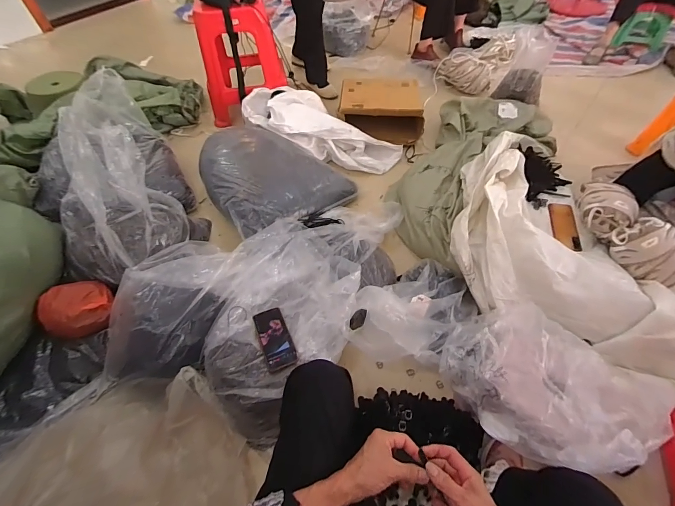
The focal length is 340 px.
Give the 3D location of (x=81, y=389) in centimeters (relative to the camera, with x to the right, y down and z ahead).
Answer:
(-67.2, 35.8, 88.1)

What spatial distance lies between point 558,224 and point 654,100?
4.539ft

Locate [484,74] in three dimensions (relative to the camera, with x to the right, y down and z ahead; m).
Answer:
(0.773, -0.941, 1.763)

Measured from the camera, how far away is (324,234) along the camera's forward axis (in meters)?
1.07

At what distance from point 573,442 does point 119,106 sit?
5.998ft

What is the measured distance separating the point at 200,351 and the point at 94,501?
0.34 meters

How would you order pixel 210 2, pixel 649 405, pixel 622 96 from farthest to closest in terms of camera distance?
pixel 622 96 → pixel 210 2 → pixel 649 405

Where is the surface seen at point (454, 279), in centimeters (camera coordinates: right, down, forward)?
(36.7, 8.3, 105.5)

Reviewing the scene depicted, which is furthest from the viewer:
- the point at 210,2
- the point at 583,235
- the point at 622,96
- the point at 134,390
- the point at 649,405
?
the point at 622,96

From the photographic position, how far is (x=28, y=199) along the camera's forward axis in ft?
3.32

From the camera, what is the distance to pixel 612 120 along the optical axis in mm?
1703

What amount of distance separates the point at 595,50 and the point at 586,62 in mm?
98

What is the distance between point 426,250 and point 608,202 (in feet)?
1.76

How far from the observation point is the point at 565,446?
25.34 inches

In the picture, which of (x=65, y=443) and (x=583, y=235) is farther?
(x=583, y=235)

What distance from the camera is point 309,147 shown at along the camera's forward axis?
1438mm

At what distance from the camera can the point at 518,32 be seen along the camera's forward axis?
2.18 meters

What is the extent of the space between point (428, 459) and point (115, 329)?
84.5cm

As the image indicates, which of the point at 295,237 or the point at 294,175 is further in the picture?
the point at 294,175

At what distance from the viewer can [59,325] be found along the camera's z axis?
34.49 inches

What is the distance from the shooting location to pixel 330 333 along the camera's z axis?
83.7cm

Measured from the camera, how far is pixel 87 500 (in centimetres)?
67.2

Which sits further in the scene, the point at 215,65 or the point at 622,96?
the point at 622,96
